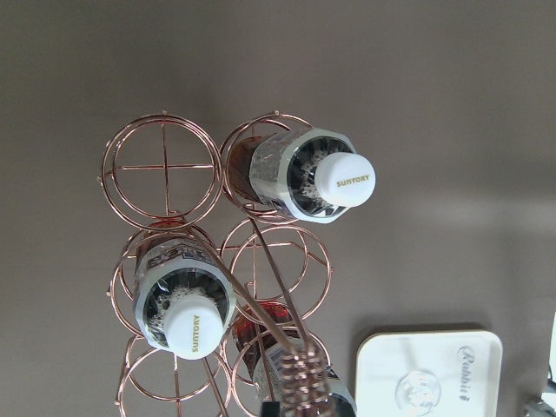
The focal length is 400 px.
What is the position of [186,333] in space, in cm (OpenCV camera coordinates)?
(-5.3, 7.1, 23.3)

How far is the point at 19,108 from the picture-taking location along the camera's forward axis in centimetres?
44.0

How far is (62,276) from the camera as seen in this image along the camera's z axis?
474 millimetres

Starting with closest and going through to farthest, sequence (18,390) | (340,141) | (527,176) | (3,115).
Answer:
1. (340,141)
2. (3,115)
3. (18,390)
4. (527,176)

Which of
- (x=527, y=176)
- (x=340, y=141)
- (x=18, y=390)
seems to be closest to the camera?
(x=340, y=141)

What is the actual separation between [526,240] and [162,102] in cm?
54.8

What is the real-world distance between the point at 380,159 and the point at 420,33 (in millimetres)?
169

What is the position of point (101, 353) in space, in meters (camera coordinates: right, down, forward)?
(-0.217, 0.174, 0.493)

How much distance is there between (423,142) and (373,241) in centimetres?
15.1

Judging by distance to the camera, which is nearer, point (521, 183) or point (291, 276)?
point (291, 276)

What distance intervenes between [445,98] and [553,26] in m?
0.188

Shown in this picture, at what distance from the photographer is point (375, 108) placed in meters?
0.523

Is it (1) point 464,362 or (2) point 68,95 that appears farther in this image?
(1) point 464,362

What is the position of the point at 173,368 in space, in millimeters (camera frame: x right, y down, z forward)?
(-134, 202, 516)

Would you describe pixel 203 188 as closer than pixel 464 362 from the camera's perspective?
Yes

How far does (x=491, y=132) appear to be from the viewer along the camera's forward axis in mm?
563

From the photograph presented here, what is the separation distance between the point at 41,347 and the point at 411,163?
520 mm

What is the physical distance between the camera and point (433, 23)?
1.713 feet

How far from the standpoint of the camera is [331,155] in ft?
0.835

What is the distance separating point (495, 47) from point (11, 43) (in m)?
0.592

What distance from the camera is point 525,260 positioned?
606 millimetres

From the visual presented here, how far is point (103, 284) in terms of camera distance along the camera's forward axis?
483mm

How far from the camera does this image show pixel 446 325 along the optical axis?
59.7 cm
